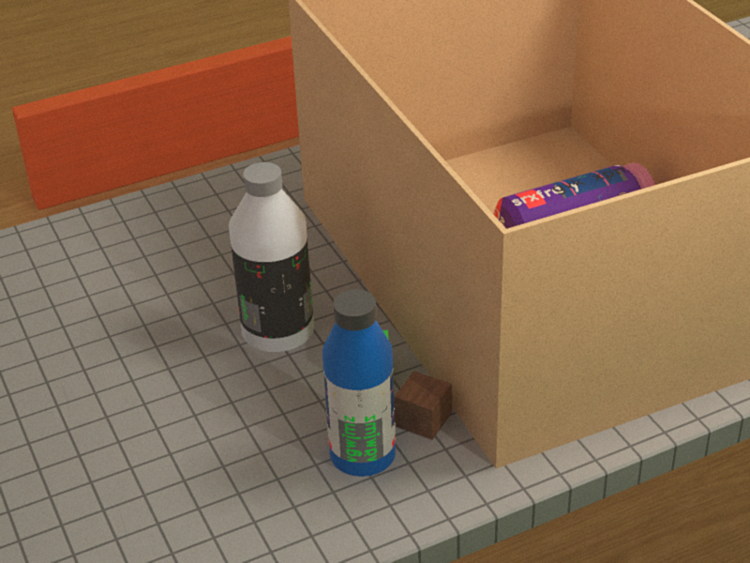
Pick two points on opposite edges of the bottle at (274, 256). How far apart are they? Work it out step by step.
True size ≈ 6.1 cm
Edges: (232, 260), (308, 253)
Apparent size = √((308 − 232)² + (260 − 253)²) = 76 px
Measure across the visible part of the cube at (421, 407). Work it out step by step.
True size ≈ 4.5 cm
Edges: (413, 431), (432, 377)
Apparent size = √((432 − 413)² + (431 − 377)²) = 57 px
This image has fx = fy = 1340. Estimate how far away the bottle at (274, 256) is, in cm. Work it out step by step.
Distance = focal length × true size / apparent size = 1340 × 6.1 / 76 = 107.6 cm
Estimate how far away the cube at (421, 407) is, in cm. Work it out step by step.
Distance = focal length × true size / apparent size = 1340 × 4.5 / 57 = 105.8 cm
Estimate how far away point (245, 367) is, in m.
1.114
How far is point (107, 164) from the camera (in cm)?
275.4
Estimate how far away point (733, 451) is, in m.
2.146
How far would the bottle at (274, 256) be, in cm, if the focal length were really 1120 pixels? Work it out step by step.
Distance = focal length × true size / apparent size = 1120 × 6.1 / 76 = 89.9 cm
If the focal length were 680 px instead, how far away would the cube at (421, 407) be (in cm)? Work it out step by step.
Distance = focal length × true size / apparent size = 680 × 4.5 / 57 = 53.7 cm
